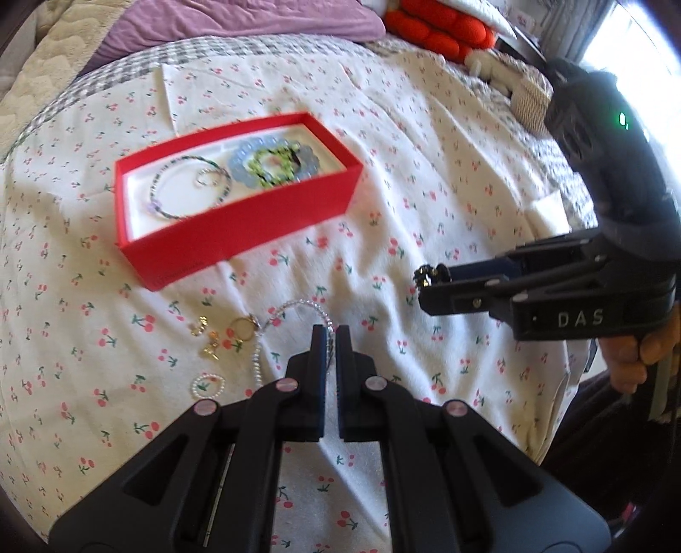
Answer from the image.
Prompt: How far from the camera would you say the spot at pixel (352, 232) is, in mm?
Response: 222 mm.

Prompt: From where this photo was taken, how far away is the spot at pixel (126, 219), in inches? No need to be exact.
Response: 5 in.

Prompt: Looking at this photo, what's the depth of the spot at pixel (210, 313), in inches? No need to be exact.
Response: 7 in.

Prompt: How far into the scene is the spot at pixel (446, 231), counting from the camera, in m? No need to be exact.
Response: 0.25 m.

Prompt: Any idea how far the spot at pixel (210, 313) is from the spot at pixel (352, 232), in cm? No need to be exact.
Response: 13 cm.

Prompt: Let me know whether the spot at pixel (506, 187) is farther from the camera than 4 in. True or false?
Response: True.

